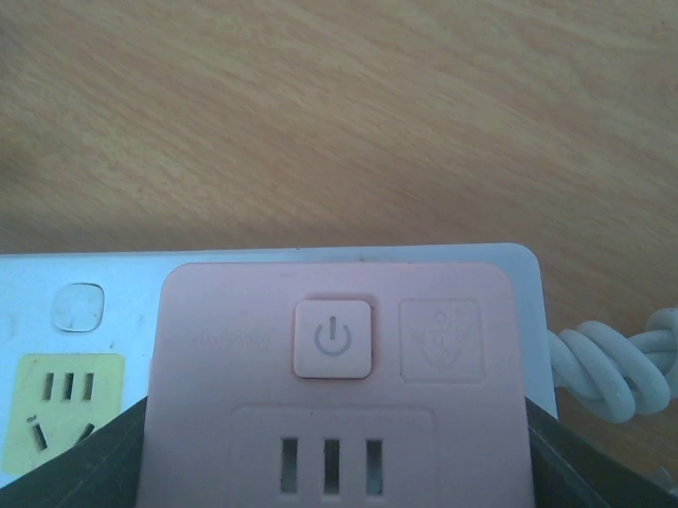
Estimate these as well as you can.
(1) For alignment with the white power strip at <40, 316>, what lateral step should the arm take?
Solution: left by 94 millimetres
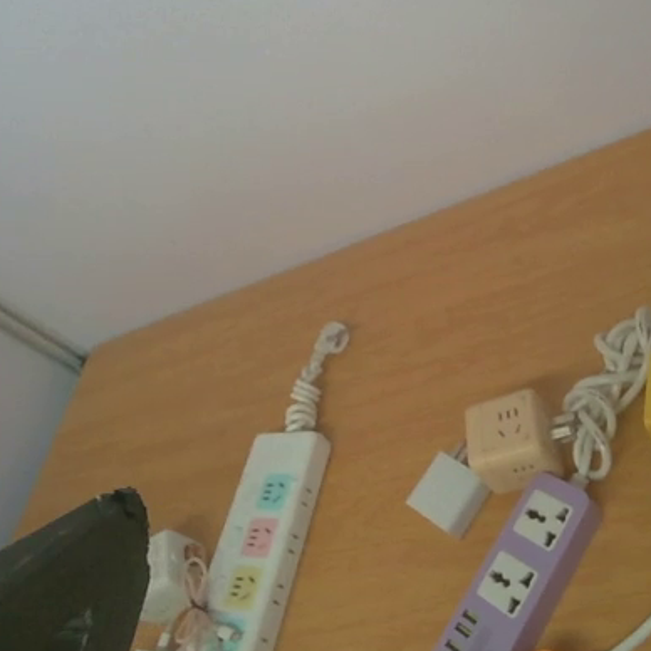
(2) For alignment with the plug at <507, 428>, what lateral step should the arm take?
Solution: right by 55 millimetres
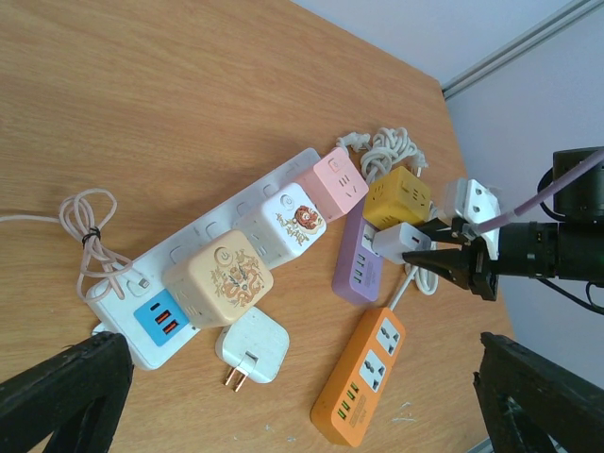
(3) For alignment with the long white power strip at <149, 318>, what lateral step should the arm take?
Solution: left by 118 millimetres
